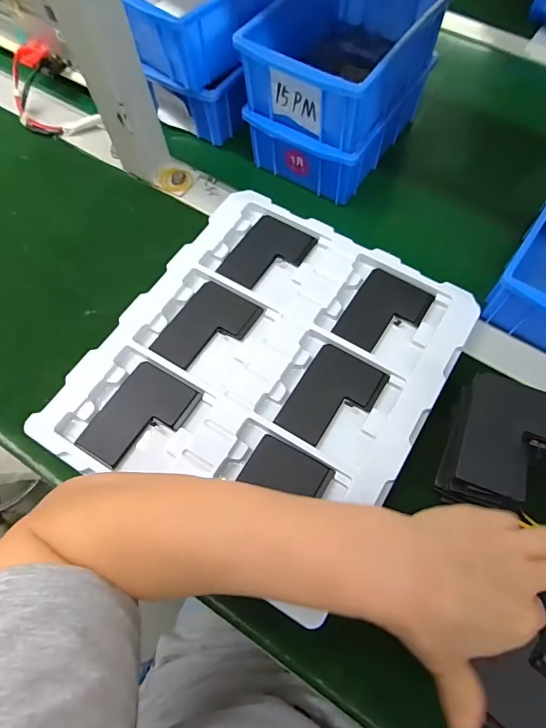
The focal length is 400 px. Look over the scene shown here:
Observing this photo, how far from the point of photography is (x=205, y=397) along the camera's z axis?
0.343 metres

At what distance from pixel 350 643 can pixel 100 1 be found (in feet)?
1.743

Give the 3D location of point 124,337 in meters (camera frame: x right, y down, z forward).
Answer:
(-0.134, -0.022, 0.370)

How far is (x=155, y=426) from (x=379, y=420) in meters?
0.190

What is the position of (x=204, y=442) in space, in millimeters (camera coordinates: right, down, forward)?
(-55, 66, 323)

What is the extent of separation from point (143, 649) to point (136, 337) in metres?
0.408

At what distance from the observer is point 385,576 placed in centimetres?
18.0

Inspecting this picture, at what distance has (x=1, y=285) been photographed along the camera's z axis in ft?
1.378

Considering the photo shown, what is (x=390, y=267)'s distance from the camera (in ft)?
1.311

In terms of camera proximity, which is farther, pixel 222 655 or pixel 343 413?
pixel 222 655

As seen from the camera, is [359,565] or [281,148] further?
[281,148]

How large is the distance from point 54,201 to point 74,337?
173mm

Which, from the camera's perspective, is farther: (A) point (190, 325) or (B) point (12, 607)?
(A) point (190, 325)

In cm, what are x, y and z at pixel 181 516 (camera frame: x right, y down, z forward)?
(-5.1, 8.6, 22.0)

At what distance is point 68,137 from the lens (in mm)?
519

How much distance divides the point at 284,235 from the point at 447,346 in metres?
0.200

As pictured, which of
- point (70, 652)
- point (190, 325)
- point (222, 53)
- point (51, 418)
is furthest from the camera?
point (222, 53)

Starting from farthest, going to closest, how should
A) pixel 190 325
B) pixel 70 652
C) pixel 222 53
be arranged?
pixel 222 53
pixel 190 325
pixel 70 652

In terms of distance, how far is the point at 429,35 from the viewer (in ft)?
1.382

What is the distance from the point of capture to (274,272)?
0.406 metres

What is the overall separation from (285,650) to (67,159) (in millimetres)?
556

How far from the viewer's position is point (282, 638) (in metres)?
0.268

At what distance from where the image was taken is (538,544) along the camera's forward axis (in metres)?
0.218
